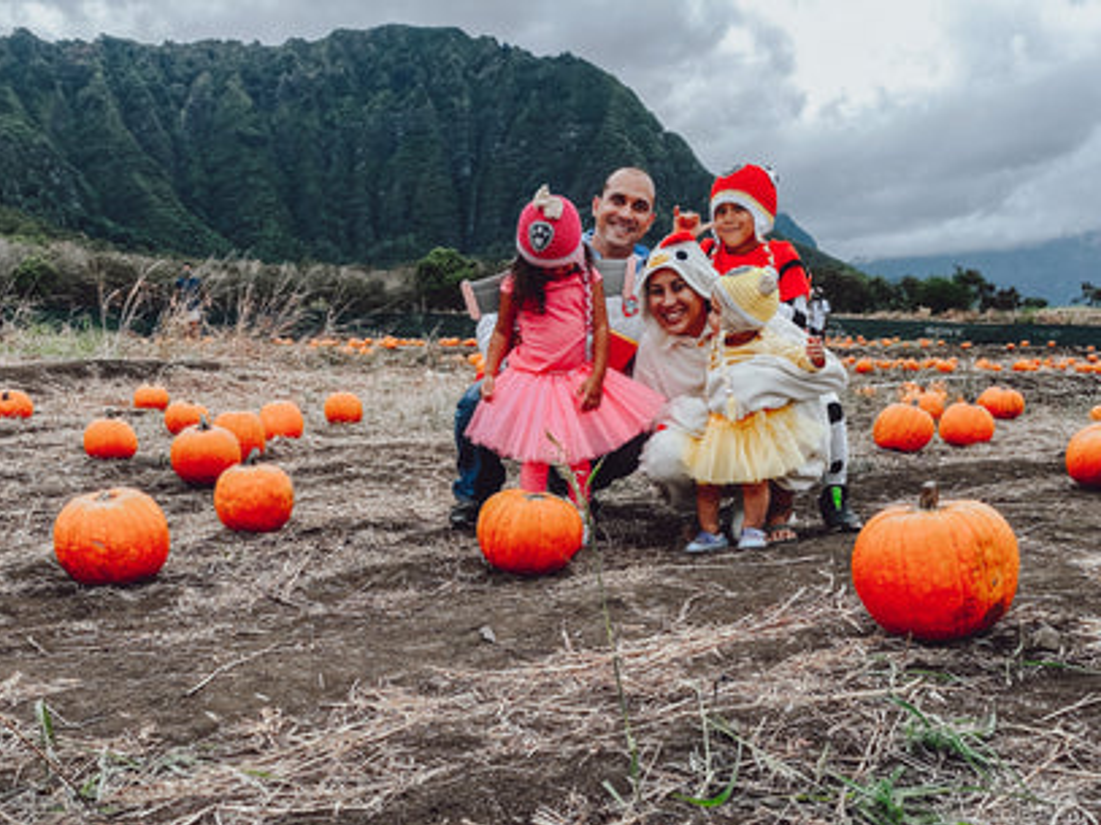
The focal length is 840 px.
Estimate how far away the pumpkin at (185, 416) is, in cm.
689.1
